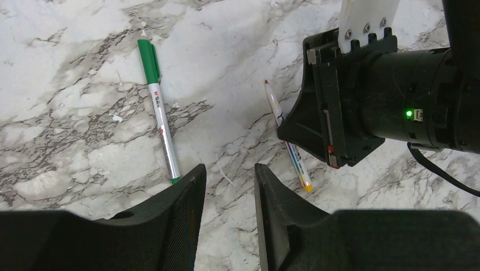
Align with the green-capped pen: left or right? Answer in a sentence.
Aligning the TCP with the green-capped pen requires a shift to the left.

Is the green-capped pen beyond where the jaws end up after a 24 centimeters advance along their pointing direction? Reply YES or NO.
NO.

